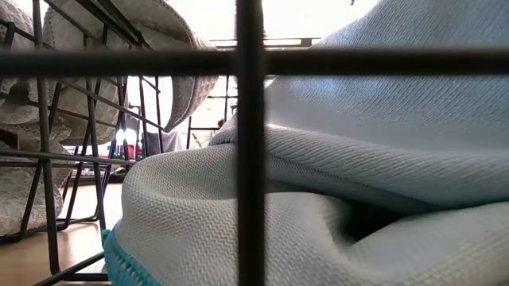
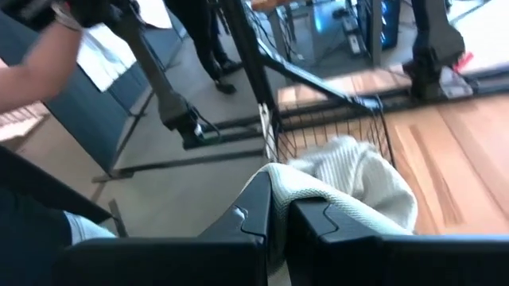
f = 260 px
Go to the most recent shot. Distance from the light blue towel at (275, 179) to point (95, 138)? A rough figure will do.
The estimated distance from the light blue towel at (275, 179) to point (95, 138) is 2480 mm.

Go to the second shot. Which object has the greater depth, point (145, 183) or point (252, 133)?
Between point (252, 133) and point (145, 183), the one that lies farther from the camera is point (145, 183).

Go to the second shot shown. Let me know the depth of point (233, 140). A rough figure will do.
From the look of it, point (233, 140) is 732 mm from the camera.

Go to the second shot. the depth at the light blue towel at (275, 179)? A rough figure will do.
The camera depth at the light blue towel at (275, 179) is 97 mm.

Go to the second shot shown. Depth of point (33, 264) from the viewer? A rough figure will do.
The z-distance from the camera to point (33, 264) is 470 mm.

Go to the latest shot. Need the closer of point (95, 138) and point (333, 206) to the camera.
Of point (95, 138) and point (333, 206), the shallower in depth is point (333, 206).

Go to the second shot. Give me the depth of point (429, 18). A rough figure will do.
Seen from the camera, point (429, 18) lies at a depth of 486 mm.

